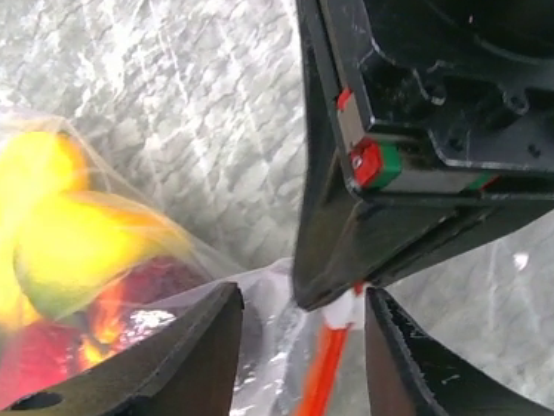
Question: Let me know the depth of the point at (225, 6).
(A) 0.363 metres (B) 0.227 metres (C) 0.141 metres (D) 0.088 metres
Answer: A

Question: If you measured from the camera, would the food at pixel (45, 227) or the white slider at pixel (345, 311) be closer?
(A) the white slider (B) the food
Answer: A

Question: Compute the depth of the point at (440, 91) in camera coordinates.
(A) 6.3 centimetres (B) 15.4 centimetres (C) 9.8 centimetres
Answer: C

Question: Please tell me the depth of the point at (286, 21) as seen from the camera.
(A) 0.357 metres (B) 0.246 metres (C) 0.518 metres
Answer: A

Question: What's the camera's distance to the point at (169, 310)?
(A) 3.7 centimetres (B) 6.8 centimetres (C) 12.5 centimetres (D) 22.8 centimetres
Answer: D

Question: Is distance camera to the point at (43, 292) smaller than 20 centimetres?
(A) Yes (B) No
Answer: B

